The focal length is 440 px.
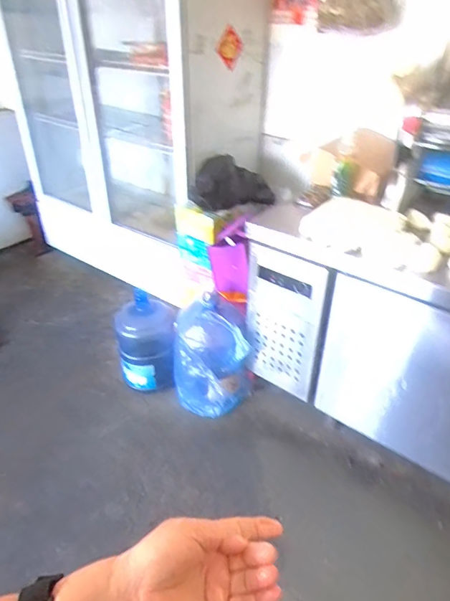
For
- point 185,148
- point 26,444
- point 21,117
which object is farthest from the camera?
point 21,117

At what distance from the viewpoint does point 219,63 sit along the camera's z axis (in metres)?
1.758

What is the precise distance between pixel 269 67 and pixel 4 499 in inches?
80.98

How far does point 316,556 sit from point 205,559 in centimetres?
110.8

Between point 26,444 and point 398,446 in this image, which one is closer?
point 398,446

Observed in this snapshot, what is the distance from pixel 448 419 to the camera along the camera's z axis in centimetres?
123.7

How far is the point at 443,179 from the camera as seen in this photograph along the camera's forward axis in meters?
1.337

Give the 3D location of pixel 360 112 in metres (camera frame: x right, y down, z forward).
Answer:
(0.667, -0.925, 2.163)

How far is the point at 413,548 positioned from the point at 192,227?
4.453 ft

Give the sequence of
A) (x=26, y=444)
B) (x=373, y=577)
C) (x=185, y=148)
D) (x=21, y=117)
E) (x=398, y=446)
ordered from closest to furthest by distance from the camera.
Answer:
(x=373, y=577)
(x=398, y=446)
(x=26, y=444)
(x=185, y=148)
(x=21, y=117)

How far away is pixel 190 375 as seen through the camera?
1.610 meters

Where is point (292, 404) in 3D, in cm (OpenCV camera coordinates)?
(27.9, 42.9, 180.2)

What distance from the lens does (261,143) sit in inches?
87.06

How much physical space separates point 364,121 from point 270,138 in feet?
1.548

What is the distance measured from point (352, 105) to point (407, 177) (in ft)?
3.334

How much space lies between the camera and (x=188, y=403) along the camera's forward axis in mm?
1647

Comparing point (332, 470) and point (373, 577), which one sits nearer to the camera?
point (373, 577)

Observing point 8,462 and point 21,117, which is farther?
point 21,117

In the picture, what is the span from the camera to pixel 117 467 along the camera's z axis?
163.5 cm

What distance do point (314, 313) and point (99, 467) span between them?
976mm

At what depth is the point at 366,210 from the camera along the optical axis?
1347 mm

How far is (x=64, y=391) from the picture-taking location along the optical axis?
186.6 cm

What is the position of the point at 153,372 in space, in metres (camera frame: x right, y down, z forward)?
(-0.288, 0.291, 1.769)
